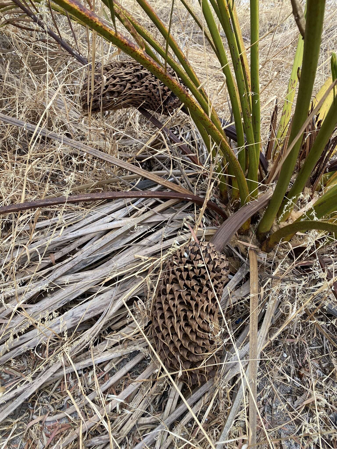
| sensor-to-spot at (279, 369) distance | 31.9 inches |
| the brown cone at pixel (190, 311) distance from lens | 28.3 inches |
| the spot at (27, 373) depth (from camera) | 32.5 inches |
| depth reading for the spot at (114, 341) | 33.3 inches |
